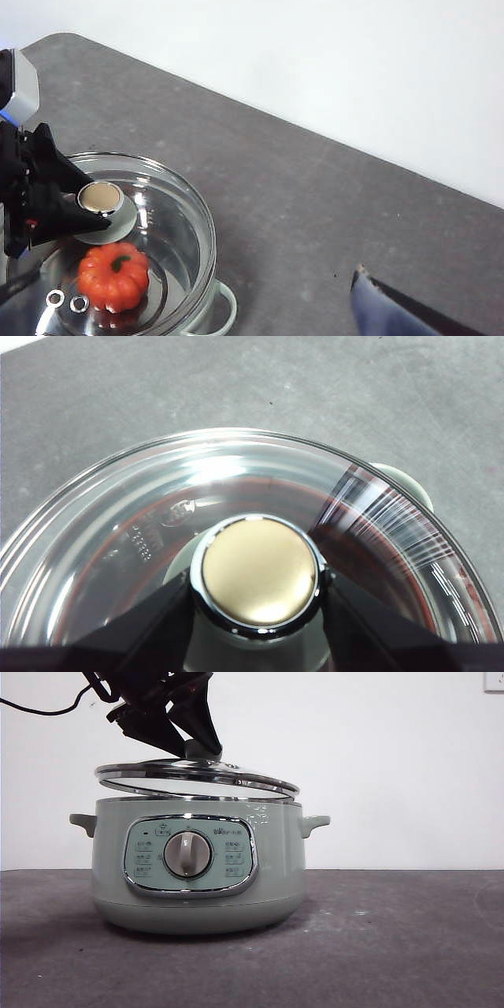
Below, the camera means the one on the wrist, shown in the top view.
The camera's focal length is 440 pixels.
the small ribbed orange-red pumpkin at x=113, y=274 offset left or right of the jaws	Left: 9.2 cm.
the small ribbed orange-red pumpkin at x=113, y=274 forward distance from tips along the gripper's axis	30.1 cm.
